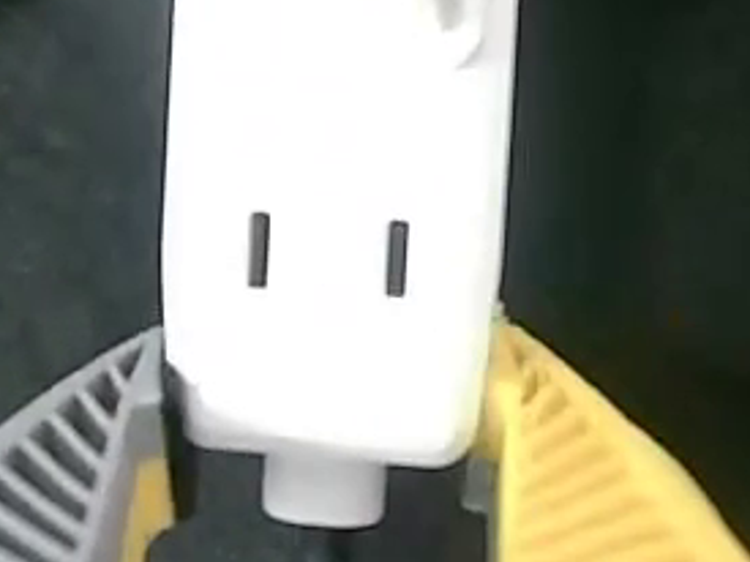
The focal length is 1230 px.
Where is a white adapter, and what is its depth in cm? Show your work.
Pixel: (388, 88)
Endpoints: (170, 115), (508, 131)
Apparent span = √((508 − 170)² + (131 − 115)²) = 338 px
Physical span ≈ 3.2 cm
Distance = focal length × physical span ÷ apparent span = 1230 × 3.2 ÷ 338 = 11.6 cm
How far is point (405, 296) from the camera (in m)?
0.114
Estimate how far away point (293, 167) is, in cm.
11.5
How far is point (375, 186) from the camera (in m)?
0.114
